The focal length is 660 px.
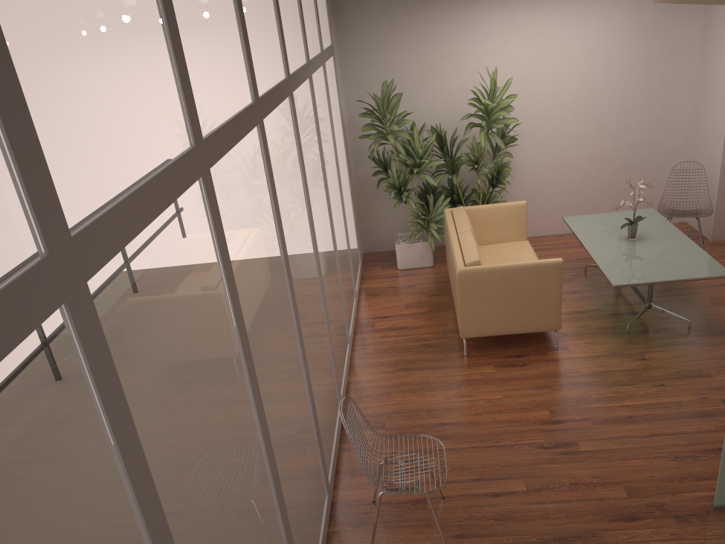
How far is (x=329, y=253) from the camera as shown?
5.23 meters

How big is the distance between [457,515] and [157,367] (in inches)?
108

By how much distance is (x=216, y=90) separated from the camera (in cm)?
254

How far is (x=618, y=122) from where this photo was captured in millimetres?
7715

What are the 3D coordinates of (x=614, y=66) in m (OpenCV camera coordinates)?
(2.78, -2.24, 7.50)

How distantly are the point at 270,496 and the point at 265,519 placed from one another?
13 centimetres

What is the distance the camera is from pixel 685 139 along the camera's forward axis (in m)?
7.74

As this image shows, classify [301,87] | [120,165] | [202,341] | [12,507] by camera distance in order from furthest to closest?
[301,87]
[202,341]
[120,165]
[12,507]

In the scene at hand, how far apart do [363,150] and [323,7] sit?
72.8 inches

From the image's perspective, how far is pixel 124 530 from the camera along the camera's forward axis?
141 centimetres

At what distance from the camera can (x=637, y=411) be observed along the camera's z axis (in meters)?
4.65

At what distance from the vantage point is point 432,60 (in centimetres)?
757

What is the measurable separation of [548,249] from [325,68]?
11.2 ft

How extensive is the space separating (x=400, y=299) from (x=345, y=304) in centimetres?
117

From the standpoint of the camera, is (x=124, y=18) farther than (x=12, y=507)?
Yes

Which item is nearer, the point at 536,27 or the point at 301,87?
the point at 301,87

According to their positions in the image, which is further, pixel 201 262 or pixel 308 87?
pixel 308 87

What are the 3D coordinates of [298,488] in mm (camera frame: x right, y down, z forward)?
(-323, 1088, 3216)

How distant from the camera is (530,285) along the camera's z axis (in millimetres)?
5434

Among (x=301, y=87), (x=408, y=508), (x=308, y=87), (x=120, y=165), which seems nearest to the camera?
(x=120, y=165)

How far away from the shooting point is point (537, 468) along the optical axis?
13.8 feet

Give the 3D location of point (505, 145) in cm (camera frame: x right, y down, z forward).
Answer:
(159, -139, 748)

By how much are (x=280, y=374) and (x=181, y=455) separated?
1310 mm
